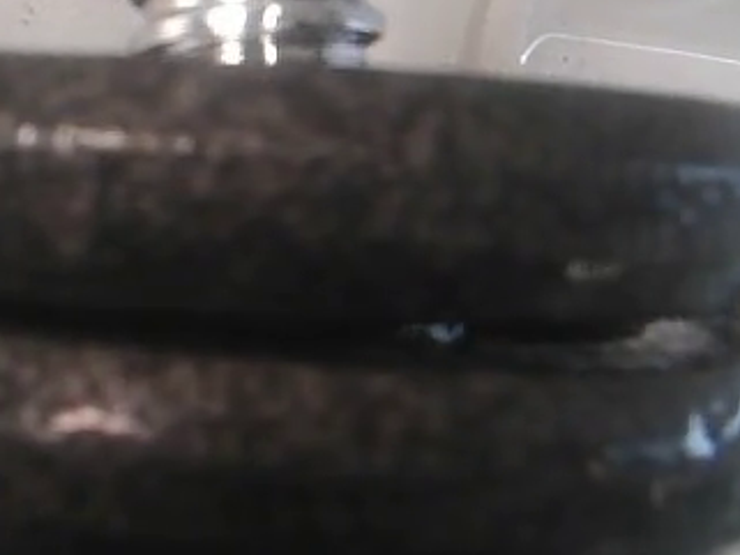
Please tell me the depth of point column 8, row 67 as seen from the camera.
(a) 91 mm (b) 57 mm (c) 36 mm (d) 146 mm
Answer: (b)
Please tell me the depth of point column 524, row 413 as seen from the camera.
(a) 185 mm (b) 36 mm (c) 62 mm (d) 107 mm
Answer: (c)
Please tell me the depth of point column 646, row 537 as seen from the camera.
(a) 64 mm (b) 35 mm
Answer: (a)
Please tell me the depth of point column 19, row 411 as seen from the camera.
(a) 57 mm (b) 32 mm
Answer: (a)
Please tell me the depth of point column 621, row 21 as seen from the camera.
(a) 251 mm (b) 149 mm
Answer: (a)
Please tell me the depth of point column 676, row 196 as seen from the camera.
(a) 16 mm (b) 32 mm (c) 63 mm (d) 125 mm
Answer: (c)
